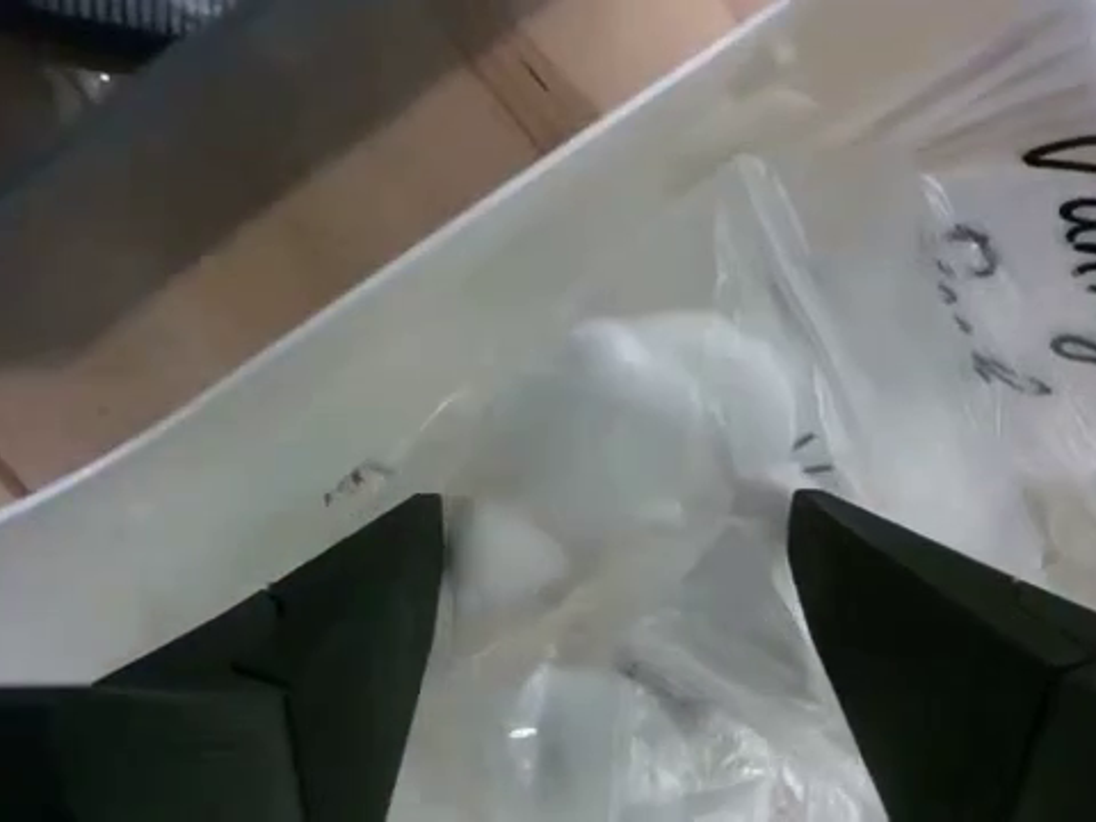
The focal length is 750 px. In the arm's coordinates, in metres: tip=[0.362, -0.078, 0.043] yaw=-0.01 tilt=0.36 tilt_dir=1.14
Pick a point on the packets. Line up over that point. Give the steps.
Packets: at (818, 457)
Where the gripper would land: (622, 523)
Offset right in the picture ≈ 0.031 m
Offset up in the picture ≈ 0.010 m
Picture right, in the arm's axes = (cos(yaw), sin(yaw)) = (cos(-0.01), sin(-0.01)) = (1.000, -0.010)
Picture up, in the arm's axes = (-sin(yaw), cos(yaw)) = (0.010, 1.000)
Move = offset right × picture right + offset up × picture up = 0.031 × (1.000, -0.010) + 0.010 × (0.010, 1.000) = (0.031, 0.010) m
Goal = tip + move = (0.362, -0.078) + (0.031, 0.010) = (0.393, -0.068) m
Length of the move = √(0.031² + 0.010²) = 0.033 m
Lined up before the move (within 0.02 m)? 0.033 ≥ 0.02, so no
